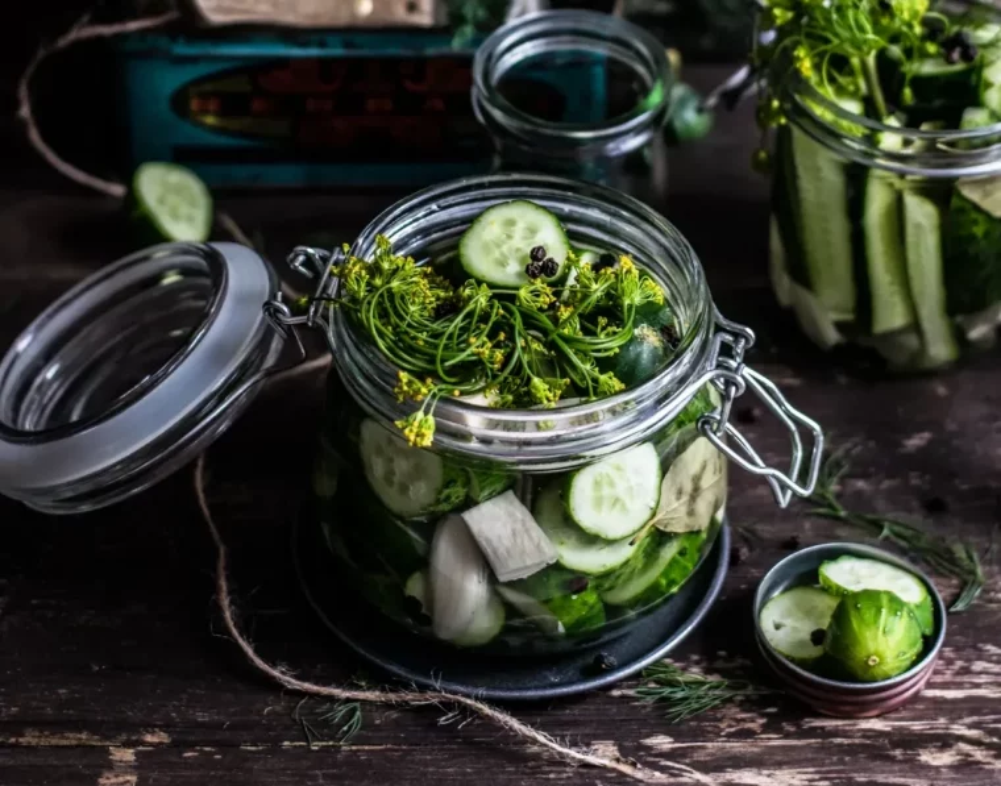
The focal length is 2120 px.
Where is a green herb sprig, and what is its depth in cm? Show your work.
Location: (494, 332)
Edges: (357, 324), (631, 335)
Span in pixels = sqrt((631 - 357)^2 + (335 - 324)^2) = 274 px
Real span ≈ 7.3 cm
Depth = focal length * real span / span in pixels = 2120 * 7.3 / 274 = 56.5 cm
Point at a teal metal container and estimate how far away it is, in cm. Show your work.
Location: (319, 105)
Edges: (125, 102), (599, 113)
Span in pixels = sqrt((599 - 125)^2 + (113 - 102)^2) = 474 px
Real span ≈ 17.1 cm
Depth = focal length * real span / span in pixels = 2120 * 17.1 / 474 = 76.5 cm
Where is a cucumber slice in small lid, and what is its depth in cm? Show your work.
Location: (879, 579)
Edges: (823, 564), (931, 606)
Span in pixels = sqrt((931 - 823)^2 + (606 - 564)^2) = 116 px
Real span ≈ 3.4 cm
Depth = focal length * real span / span in pixels = 2120 * 3.4 / 116 = 62.1 cm
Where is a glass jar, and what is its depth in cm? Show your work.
Location: (534, 452)
Edges: (332, 554), (751, 333)
Span in pixels = sqrt((751 - 332)^2 + (554 - 333)^2) = 474 px
Real span ≈ 13.1 cm
Depth = focal length * real span / span in pixels = 2120 * 13.1 / 474 = 58.6 cm
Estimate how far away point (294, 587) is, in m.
0.641
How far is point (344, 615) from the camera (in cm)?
62.5
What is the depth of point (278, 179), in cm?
78.6
